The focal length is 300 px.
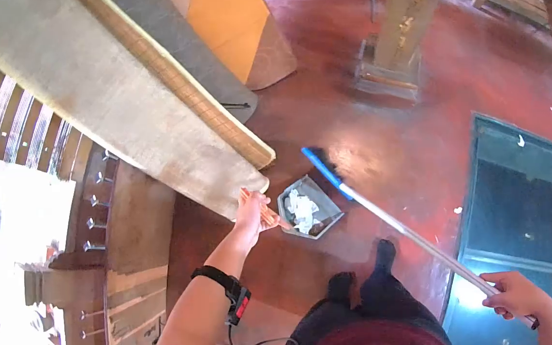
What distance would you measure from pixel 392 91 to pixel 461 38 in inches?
32.72

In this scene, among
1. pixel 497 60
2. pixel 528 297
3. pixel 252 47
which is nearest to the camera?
pixel 528 297

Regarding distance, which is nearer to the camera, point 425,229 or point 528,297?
point 528,297

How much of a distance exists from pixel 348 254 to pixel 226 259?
0.87 metres

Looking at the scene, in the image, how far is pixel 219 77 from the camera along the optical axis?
1171 mm

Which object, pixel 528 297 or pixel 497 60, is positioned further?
pixel 497 60

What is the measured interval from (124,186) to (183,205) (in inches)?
25.19

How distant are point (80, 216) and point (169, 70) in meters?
0.60

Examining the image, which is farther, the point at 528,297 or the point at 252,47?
the point at 252,47

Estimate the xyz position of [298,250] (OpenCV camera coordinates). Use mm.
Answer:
(93, 338, 1259)

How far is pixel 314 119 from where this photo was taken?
1.37 meters

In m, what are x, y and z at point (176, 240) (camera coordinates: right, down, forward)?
(-0.530, 0.332, 1.466)

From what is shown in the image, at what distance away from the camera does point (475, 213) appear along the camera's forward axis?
1.15 metres

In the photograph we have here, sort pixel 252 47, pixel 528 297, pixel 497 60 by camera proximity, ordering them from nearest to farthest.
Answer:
pixel 528 297
pixel 252 47
pixel 497 60

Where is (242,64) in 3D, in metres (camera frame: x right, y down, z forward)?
(-0.162, -0.477, 1.252)

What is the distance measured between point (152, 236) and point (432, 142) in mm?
1389

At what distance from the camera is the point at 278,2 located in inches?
60.21

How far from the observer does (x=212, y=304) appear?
1.227 feet

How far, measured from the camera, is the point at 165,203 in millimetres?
1349

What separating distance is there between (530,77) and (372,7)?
1097 mm

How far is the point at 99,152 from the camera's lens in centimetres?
97.5

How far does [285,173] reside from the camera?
4.290 ft

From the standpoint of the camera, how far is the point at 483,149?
3.846 ft
